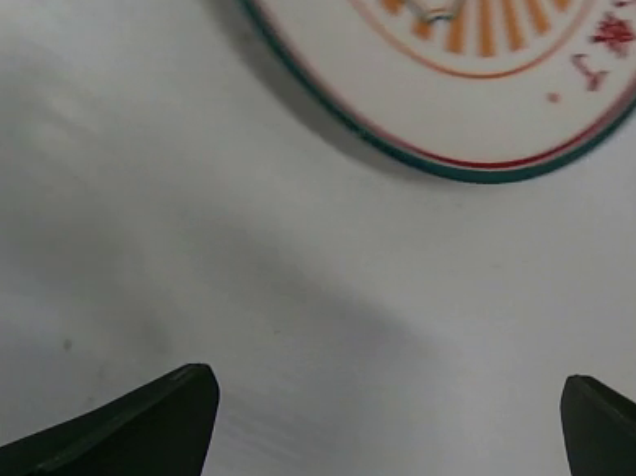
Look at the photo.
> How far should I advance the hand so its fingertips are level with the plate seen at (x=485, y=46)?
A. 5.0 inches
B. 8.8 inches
A
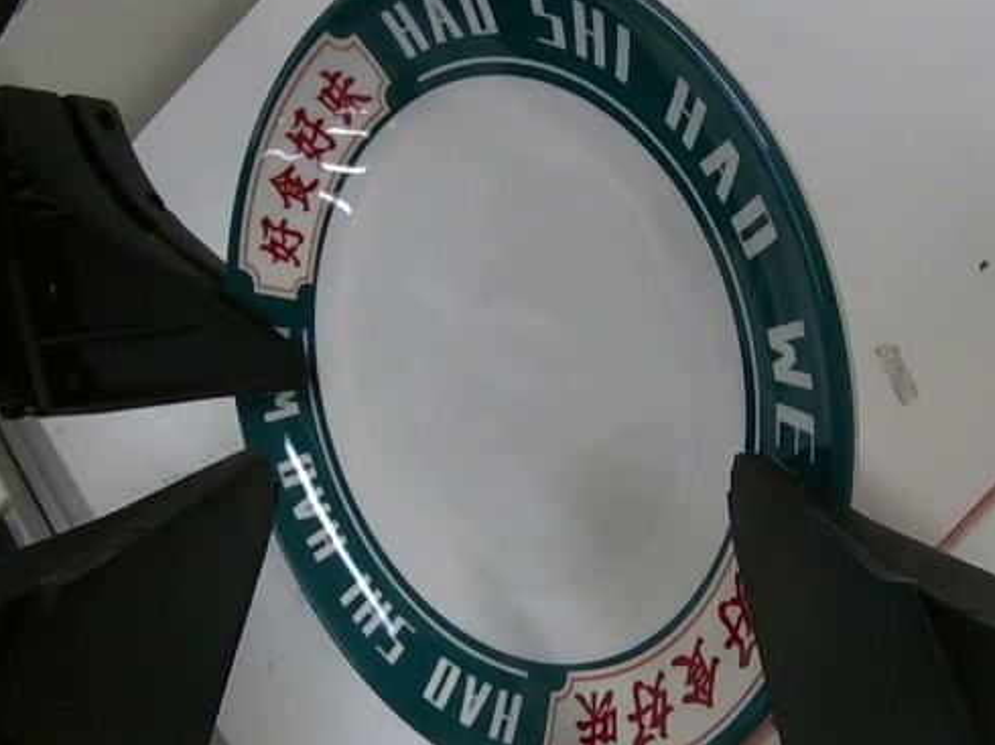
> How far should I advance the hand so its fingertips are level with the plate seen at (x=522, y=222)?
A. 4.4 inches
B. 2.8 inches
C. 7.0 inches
B
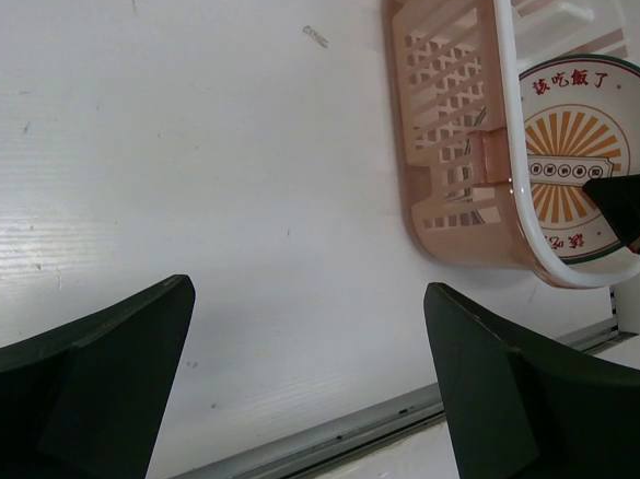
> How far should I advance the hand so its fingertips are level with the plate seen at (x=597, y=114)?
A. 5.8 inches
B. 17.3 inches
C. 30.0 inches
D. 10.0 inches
D
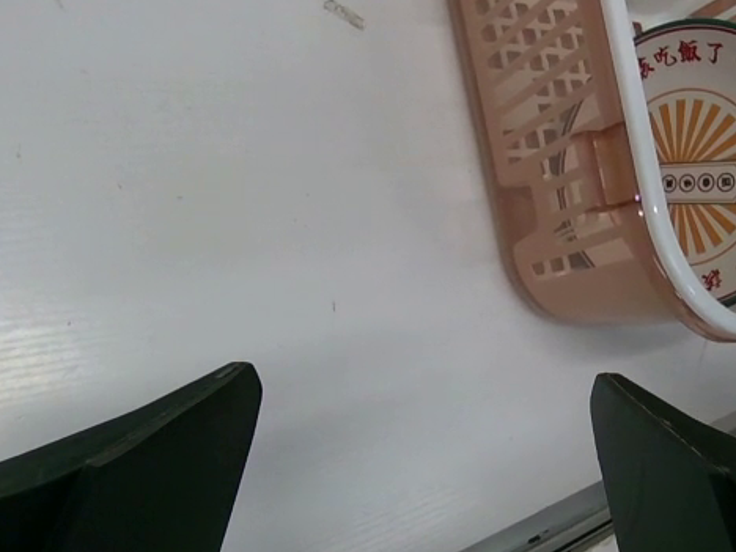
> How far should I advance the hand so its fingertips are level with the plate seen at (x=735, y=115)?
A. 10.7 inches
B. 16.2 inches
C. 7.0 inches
A
